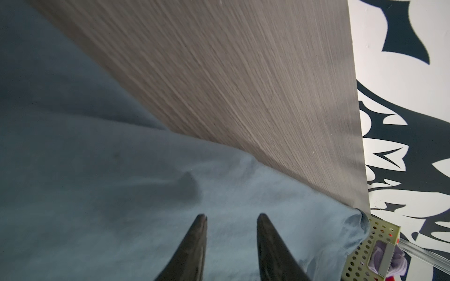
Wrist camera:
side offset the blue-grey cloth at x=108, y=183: Left by 6 cm
